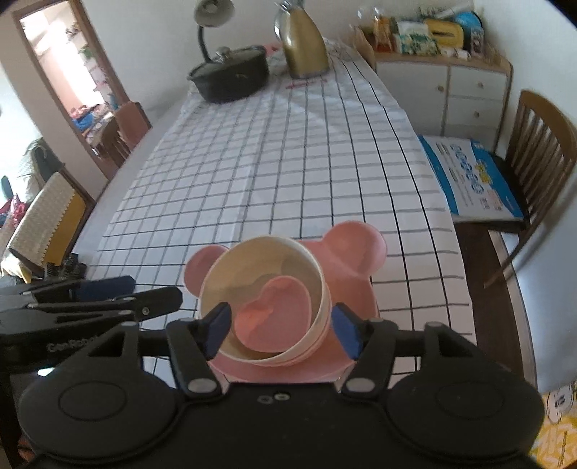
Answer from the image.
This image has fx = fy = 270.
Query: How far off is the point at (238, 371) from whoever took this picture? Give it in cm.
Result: 25.7 cm
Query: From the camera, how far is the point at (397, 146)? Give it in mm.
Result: 462 mm
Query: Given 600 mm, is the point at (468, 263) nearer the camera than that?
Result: No
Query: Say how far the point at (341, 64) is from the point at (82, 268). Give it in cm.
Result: 99.4 cm
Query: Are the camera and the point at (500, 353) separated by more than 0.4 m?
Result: Yes
